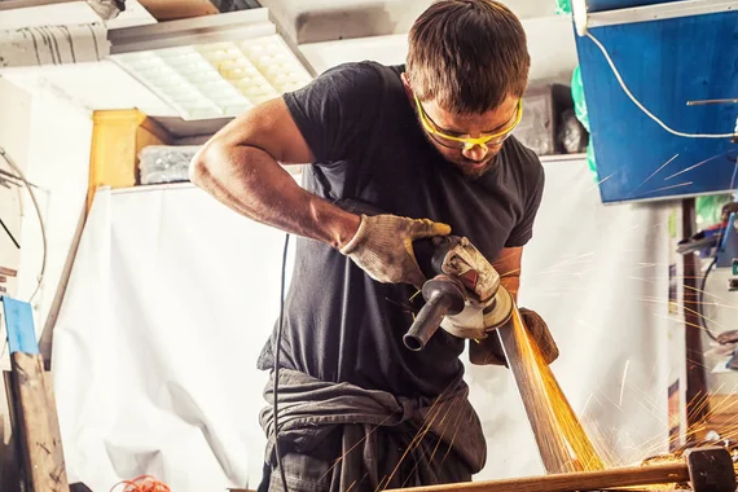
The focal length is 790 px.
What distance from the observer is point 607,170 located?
122 inches

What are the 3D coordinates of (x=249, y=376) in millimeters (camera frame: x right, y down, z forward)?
(-613, 667, 4073)

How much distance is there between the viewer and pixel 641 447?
11.5 feet

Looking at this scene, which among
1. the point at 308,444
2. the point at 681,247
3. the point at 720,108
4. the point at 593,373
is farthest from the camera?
the point at 593,373

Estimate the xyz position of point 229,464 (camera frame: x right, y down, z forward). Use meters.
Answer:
(-0.70, 1.10, 4.00)

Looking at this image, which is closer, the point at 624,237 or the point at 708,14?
the point at 708,14

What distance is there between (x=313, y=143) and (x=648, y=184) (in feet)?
7.02

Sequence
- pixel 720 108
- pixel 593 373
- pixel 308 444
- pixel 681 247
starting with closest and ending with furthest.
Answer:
pixel 308 444, pixel 720 108, pixel 681 247, pixel 593 373

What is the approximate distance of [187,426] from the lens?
161 inches

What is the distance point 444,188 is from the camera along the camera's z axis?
1.77 metres

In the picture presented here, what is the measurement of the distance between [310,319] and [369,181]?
328 millimetres

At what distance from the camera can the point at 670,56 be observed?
2.17 meters

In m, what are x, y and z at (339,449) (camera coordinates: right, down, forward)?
(-0.06, 0.43, 1.68)

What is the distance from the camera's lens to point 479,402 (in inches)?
148

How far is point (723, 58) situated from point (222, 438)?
9.58 ft

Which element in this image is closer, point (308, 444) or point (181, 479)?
point (308, 444)

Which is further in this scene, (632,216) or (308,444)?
(632,216)

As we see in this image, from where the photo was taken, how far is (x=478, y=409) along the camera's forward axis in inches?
148

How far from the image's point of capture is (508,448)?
12.1 feet

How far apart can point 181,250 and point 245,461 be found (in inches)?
46.1

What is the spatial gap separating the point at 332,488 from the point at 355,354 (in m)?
0.28

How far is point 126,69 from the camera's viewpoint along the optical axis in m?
3.72

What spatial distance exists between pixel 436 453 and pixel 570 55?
2.64m
